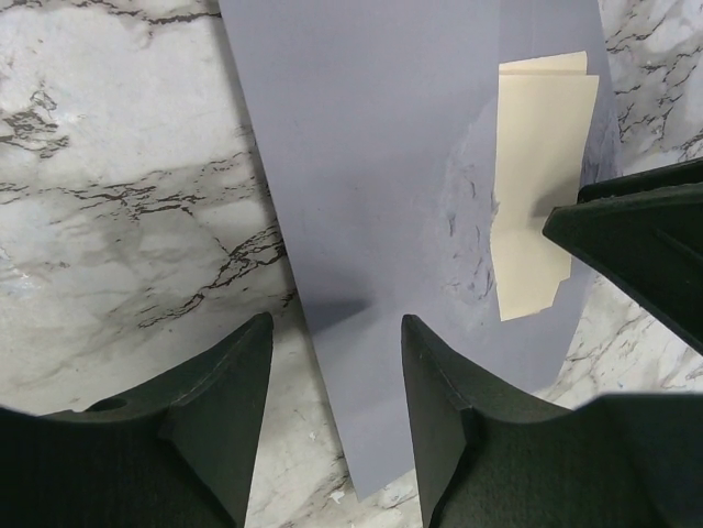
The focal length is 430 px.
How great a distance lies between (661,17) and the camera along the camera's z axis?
18.1cm

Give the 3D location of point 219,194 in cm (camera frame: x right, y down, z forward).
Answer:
(-4.1, -2.3, 13.0)

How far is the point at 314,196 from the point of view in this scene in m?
0.142

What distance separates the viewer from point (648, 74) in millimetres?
190

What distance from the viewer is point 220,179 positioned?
0.128 m

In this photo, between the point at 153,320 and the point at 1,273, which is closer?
the point at 1,273

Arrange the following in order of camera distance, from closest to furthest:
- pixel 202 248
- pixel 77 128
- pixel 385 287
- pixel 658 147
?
pixel 77 128
pixel 202 248
pixel 385 287
pixel 658 147

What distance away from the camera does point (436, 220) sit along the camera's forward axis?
0.540 feet

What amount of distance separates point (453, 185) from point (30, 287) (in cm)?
13.9

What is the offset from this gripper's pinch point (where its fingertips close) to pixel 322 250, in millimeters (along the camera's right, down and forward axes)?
(-5, -25, 1)

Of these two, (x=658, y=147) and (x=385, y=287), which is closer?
(x=385, y=287)

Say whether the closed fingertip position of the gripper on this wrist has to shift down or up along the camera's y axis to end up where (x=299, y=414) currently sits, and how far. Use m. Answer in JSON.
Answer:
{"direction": "down", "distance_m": 0.040}

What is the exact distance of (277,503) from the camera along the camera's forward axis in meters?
0.189

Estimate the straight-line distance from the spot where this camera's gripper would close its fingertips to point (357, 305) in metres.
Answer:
0.016

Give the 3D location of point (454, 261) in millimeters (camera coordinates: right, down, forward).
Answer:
(40, -3, 176)

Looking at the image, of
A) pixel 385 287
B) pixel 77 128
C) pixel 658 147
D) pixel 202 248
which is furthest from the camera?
pixel 658 147

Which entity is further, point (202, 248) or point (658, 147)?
point (658, 147)

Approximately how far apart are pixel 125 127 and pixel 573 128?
6.49 inches

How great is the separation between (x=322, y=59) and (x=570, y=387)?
0.236 metres

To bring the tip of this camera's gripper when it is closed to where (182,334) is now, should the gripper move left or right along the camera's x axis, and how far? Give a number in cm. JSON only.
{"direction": "left", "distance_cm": 5.0}

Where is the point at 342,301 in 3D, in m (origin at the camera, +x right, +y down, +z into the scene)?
(-0.005, 0.012, 0.159)

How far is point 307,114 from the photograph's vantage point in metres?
0.132

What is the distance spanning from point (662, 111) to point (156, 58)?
0.220 m

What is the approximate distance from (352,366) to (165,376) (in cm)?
9.3

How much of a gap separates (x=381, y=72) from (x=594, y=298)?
17.8 cm

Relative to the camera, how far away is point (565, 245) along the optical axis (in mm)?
171

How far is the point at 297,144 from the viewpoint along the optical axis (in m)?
0.134
